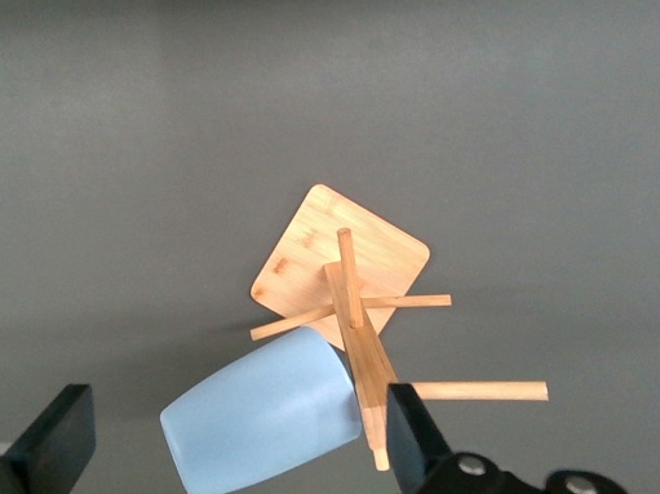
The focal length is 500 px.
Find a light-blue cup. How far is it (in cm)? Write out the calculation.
Pixel: (275, 409)
Opposite edges: (175, 459), (347, 373)
Span in the image = √((347 - 175)² + (459 - 373)²) = 192 px
Real span ≈ 10.8 cm
Distance = focal length · real span / span in the image = 500 · 10.8 / 192 = 28.1 cm
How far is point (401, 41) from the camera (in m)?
0.56
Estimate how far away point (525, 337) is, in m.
0.60
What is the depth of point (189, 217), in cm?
60.0
